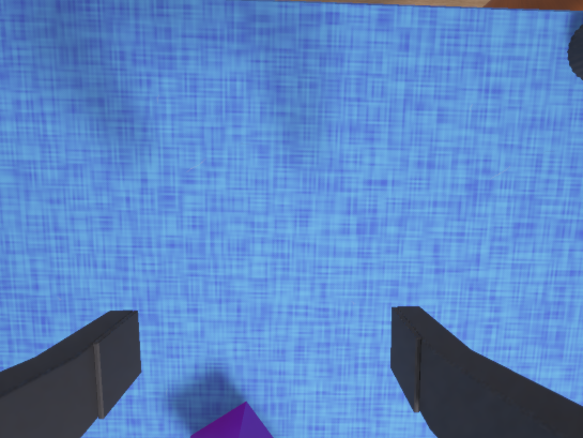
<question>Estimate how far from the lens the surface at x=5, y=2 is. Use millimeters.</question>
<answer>193mm</answer>
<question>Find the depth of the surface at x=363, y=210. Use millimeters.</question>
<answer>209mm</answer>
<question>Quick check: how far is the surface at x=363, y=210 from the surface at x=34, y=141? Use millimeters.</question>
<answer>216mm</answer>
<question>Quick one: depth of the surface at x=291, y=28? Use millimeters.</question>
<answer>193mm</answer>
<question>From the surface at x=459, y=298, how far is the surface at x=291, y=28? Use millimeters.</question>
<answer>210mm</answer>
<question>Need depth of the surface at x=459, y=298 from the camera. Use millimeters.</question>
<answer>217mm</answer>
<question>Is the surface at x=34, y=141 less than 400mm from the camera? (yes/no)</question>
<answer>Yes</answer>
